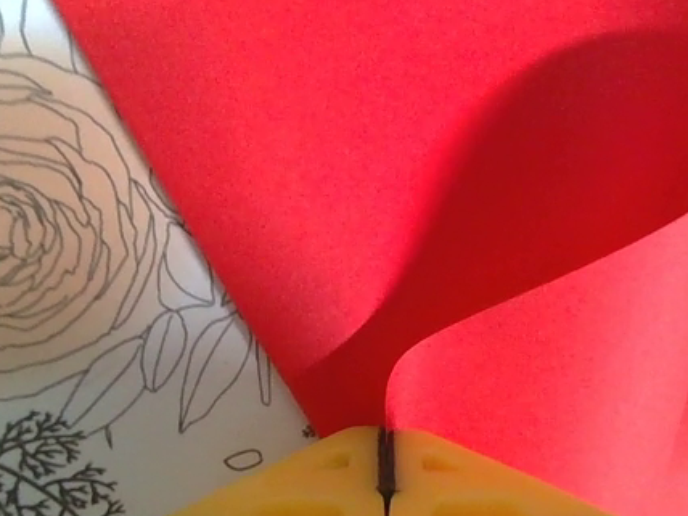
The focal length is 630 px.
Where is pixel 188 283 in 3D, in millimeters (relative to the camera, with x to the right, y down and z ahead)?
(-22, 4, 90)

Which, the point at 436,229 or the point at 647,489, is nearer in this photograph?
the point at 436,229

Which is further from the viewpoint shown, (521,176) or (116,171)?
(521,176)

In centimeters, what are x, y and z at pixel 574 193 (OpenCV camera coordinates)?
(4.1, -1.2, 11.0)

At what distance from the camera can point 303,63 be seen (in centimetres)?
9.2

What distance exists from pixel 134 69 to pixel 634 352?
0.095 m

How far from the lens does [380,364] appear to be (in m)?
0.099

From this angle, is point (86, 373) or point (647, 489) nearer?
point (86, 373)

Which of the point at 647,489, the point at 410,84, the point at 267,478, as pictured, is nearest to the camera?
the point at 267,478

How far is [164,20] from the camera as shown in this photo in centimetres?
8.4

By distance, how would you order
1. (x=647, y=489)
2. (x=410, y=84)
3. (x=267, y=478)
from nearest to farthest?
(x=267, y=478) < (x=410, y=84) < (x=647, y=489)

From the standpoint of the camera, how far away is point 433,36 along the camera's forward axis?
0.100 metres

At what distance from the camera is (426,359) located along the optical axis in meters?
0.102

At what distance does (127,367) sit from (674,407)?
0.102 metres

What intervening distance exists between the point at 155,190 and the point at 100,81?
0.016 meters

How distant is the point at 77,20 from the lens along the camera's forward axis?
80 mm

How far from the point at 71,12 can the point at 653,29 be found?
0.331 ft

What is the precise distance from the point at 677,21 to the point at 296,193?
0.083m

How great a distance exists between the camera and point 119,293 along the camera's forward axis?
0.282 ft

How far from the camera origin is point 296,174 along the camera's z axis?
9.3cm

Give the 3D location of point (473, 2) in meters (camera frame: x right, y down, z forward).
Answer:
(0.022, -0.043, 0.103)

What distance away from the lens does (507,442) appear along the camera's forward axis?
10.6 cm
